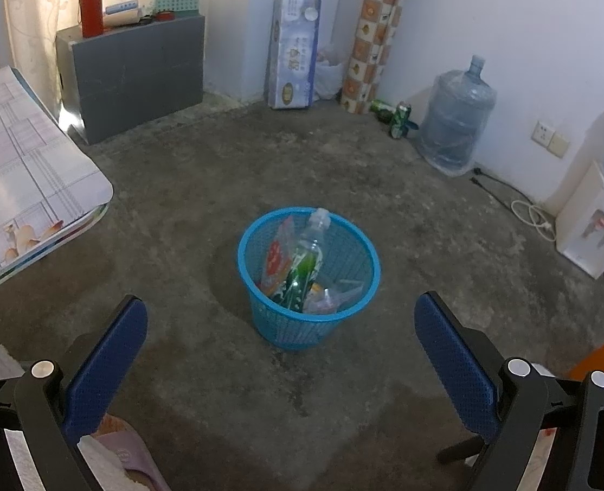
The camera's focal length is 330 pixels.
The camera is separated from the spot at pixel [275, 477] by 50.0 centimeters.
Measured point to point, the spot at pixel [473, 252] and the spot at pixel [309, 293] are 66.3 centimeters apart.
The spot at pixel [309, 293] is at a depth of 57.8 centimeters.
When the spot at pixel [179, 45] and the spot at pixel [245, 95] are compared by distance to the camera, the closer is the spot at pixel [179, 45].
